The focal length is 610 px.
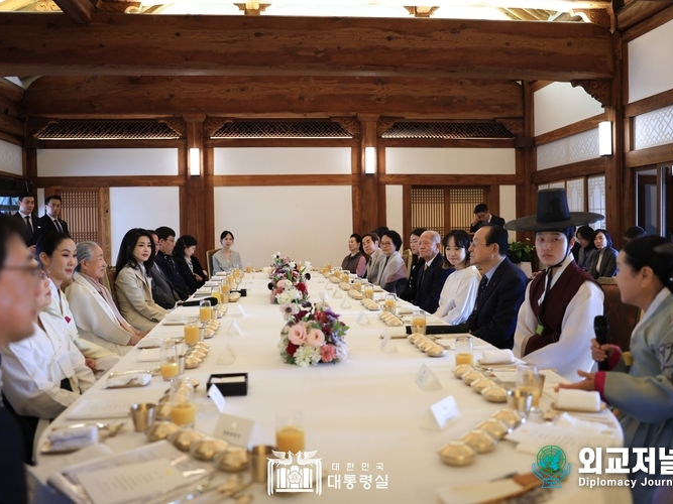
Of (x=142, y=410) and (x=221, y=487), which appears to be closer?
(x=221, y=487)

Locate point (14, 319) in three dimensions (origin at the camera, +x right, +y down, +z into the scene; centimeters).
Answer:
(-56, 12, 105)

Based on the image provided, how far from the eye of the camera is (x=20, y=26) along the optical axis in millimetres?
5700

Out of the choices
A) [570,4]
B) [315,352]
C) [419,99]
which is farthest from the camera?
[419,99]

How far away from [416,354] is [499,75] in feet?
15.9

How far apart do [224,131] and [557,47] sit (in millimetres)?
5023

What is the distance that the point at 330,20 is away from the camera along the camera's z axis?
6.09 m

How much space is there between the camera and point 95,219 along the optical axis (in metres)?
9.30

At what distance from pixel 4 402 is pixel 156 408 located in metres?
0.99

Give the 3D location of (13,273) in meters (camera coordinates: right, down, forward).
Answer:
(-0.56, 0.04, 1.06)

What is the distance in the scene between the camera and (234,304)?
421 cm

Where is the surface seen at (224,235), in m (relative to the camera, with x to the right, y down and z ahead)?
(-1.52, -0.23, 8.28)

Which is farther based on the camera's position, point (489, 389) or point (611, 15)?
point (611, 15)

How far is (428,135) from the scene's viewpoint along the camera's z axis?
9626 millimetres

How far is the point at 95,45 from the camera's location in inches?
229

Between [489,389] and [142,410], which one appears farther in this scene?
[489,389]

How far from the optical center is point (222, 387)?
186 cm

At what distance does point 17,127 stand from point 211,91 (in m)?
2.83

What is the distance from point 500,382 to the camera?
6.37ft

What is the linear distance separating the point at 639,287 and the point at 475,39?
193 inches

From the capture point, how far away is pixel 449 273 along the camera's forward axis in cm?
493

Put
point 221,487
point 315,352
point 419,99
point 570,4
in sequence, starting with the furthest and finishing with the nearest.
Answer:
1. point 419,99
2. point 570,4
3. point 315,352
4. point 221,487

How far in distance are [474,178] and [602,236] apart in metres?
3.13
